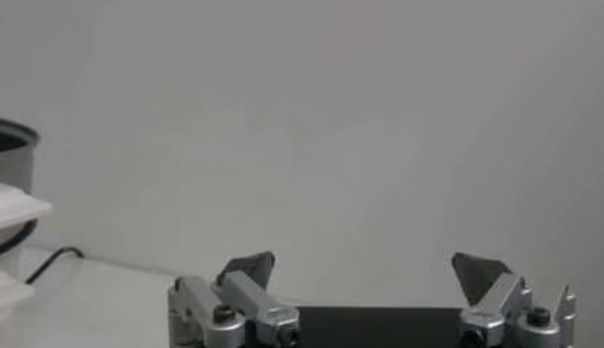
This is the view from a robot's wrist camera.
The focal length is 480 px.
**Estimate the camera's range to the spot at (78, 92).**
68.7 cm

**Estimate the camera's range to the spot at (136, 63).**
65.8 cm

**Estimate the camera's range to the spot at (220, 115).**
64.0 cm

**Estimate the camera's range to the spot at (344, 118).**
60.0 cm

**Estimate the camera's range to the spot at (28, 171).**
37.8 cm

